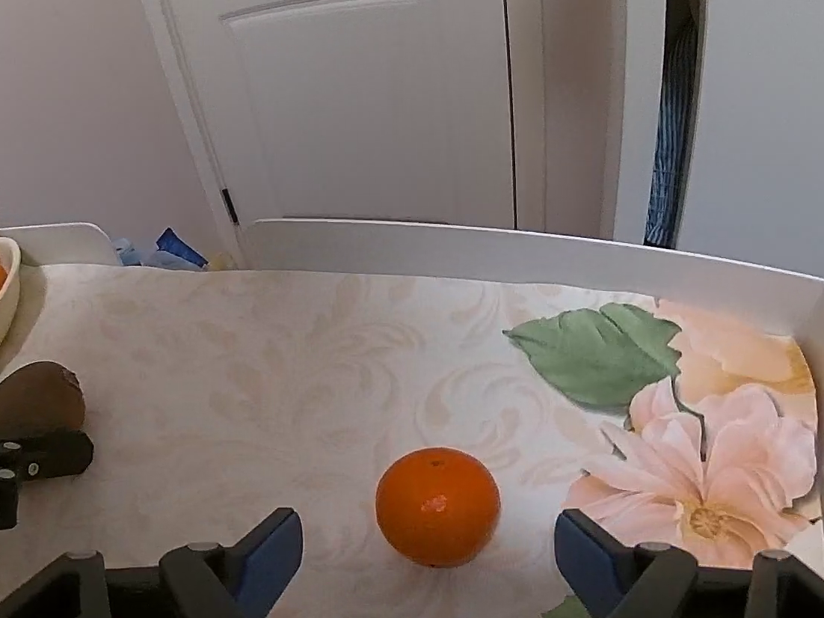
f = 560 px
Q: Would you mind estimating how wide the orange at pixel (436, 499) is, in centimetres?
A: 3.6 cm
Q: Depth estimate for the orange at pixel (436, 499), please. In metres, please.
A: 0.154 m
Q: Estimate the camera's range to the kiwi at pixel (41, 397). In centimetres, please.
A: 20.0 cm
